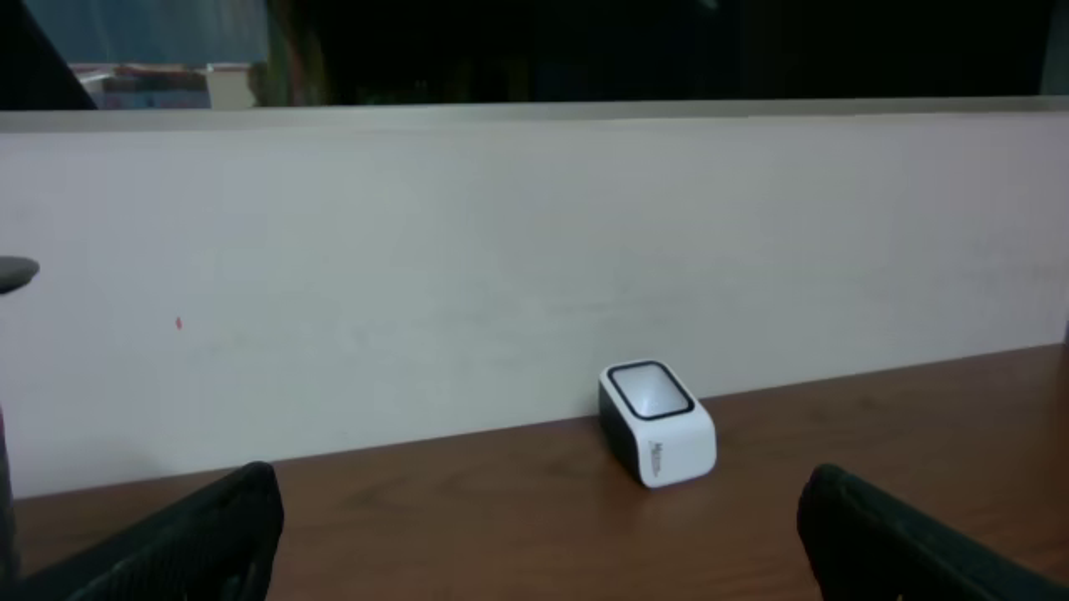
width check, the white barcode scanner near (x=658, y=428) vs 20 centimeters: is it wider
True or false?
false

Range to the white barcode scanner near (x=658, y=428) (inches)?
20.8

